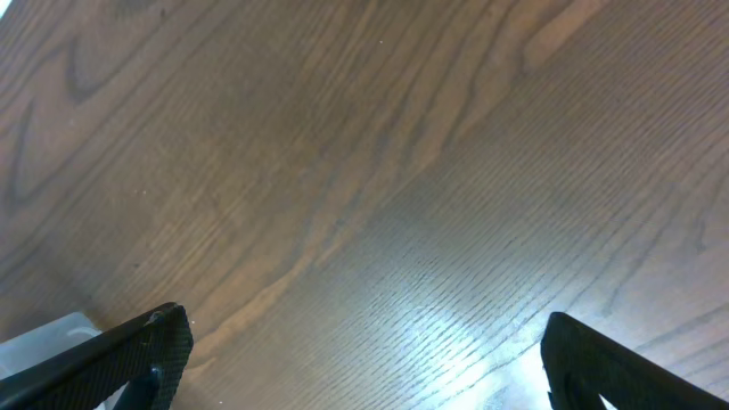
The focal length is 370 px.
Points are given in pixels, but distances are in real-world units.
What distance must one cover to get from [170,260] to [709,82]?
438mm

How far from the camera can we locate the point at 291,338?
33.1 centimetres

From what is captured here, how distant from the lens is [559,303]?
0.284 meters

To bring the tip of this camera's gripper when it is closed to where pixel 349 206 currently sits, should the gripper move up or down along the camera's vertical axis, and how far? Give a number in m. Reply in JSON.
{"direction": "up", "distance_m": 0.032}

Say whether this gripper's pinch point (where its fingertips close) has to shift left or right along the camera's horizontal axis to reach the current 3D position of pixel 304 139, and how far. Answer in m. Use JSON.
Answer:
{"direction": "left", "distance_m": 0.045}

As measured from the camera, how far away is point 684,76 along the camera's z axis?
244mm

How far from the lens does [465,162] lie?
27.8 cm

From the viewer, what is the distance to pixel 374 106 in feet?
0.928

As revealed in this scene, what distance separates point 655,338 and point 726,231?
91mm

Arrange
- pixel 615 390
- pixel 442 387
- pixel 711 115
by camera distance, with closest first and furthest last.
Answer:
pixel 615 390 → pixel 711 115 → pixel 442 387

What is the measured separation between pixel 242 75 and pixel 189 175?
98 mm

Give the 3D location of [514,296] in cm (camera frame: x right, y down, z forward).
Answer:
(12.0, 7.3, 28.9)

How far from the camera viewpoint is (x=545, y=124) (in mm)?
264

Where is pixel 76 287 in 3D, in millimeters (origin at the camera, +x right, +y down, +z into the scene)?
(-283, 84, 364)

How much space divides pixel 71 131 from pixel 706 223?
20.42 inches

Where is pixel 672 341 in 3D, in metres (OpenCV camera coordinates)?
(0.233, 0.103, 0.274)

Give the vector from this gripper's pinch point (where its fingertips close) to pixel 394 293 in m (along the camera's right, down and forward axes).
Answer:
(0.028, 0.039, 0.211)

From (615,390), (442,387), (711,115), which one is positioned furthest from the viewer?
(442,387)

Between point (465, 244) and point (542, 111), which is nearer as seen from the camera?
point (542, 111)

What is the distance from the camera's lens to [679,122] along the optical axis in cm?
24.9

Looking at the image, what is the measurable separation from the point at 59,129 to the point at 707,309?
0.552 metres

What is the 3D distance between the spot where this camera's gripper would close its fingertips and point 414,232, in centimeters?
20.4

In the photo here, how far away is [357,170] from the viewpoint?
294 mm

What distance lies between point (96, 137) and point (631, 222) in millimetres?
446

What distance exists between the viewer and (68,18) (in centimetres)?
31.5

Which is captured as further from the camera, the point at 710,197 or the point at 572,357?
the point at 710,197

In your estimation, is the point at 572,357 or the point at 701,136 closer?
the point at 572,357
